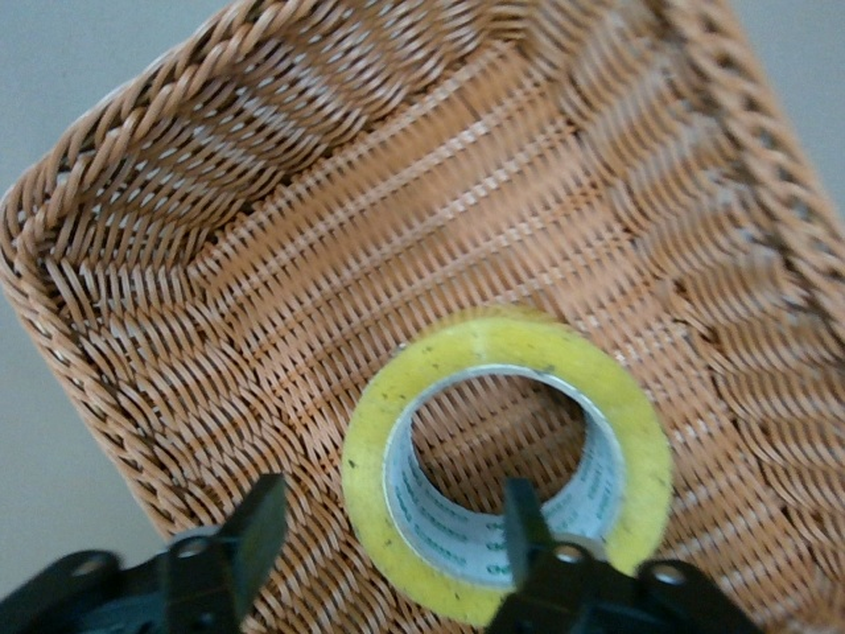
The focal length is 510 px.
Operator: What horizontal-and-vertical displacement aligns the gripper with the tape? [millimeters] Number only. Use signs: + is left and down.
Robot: [-15, 27]
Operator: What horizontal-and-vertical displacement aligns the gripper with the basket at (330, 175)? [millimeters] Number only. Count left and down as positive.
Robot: [30, -120]
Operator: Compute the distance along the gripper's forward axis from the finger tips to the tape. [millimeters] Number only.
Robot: 26
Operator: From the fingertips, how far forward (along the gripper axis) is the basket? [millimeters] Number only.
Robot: 63
